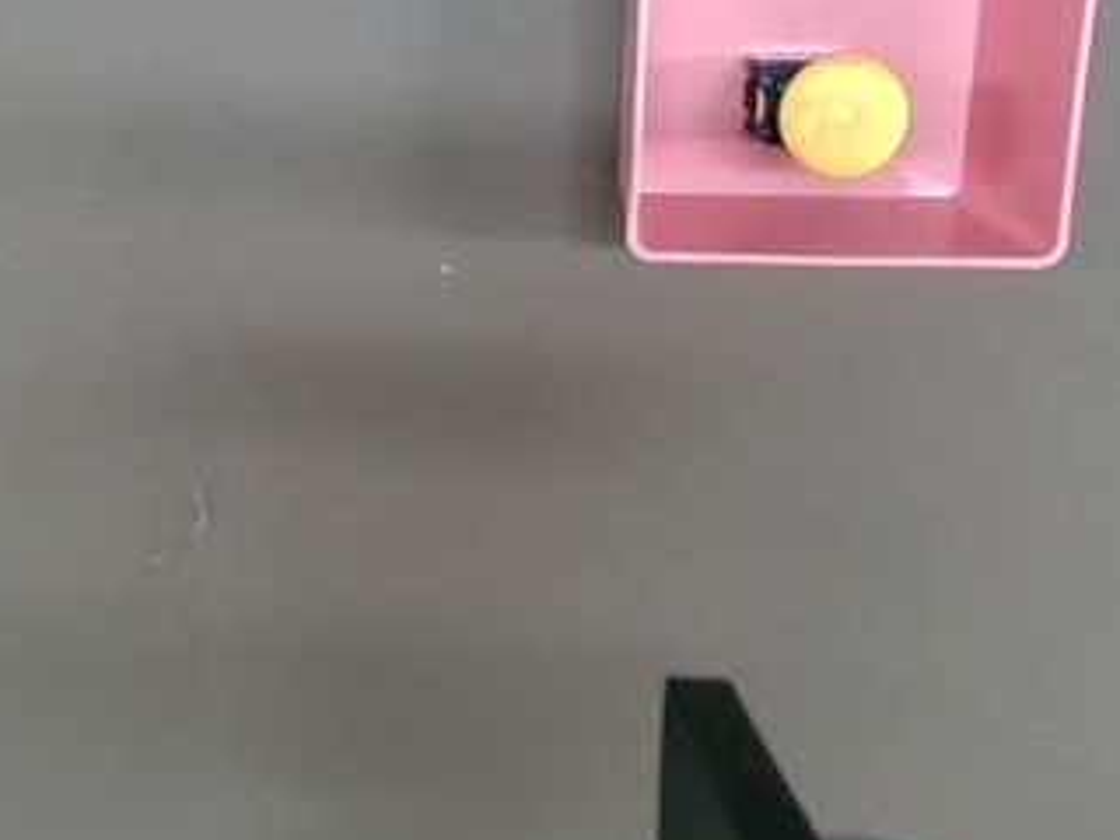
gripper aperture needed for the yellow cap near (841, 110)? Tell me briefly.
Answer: roughly 4.0 cm
